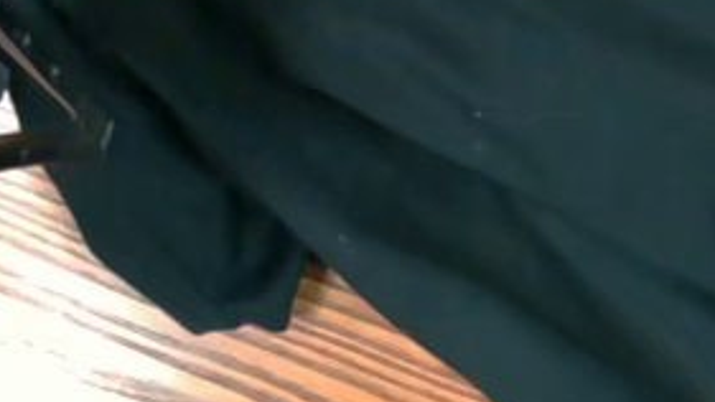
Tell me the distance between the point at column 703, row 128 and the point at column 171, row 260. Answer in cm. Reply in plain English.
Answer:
Between the point at column 703, row 128 and the point at column 171, row 260, the distance is 21.6 cm.
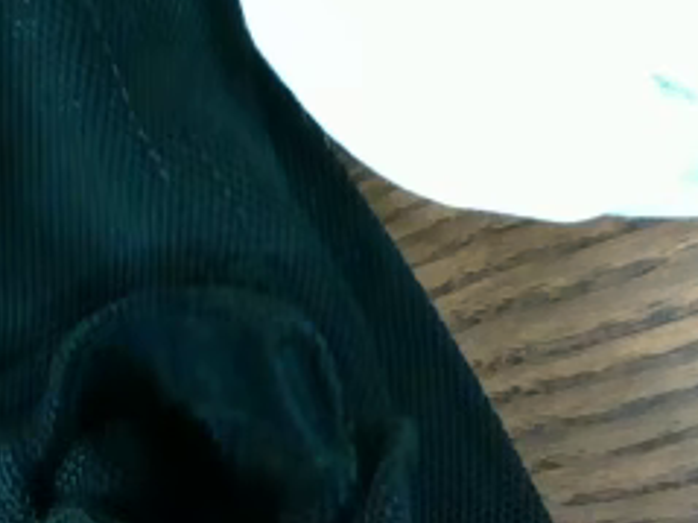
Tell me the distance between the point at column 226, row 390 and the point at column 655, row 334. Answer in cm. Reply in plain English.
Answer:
Between the point at column 226, row 390 and the point at column 655, row 334, the distance is 4.2 cm.
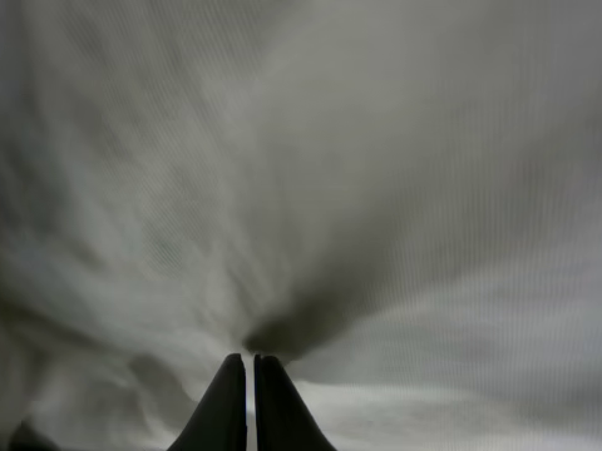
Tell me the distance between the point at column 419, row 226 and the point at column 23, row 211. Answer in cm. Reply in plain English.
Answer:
Between the point at column 419, row 226 and the point at column 23, row 211, the distance is 8.7 cm.
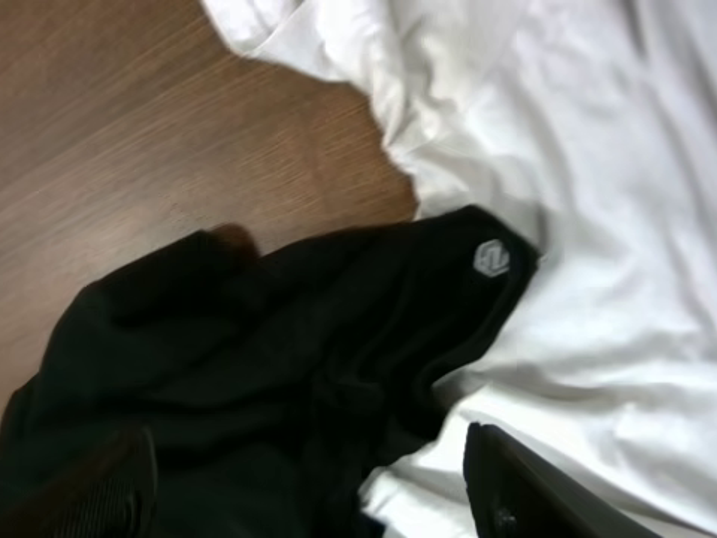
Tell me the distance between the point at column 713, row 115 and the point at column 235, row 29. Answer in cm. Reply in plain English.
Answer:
Between the point at column 713, row 115 and the point at column 235, row 29, the distance is 22.4 cm.
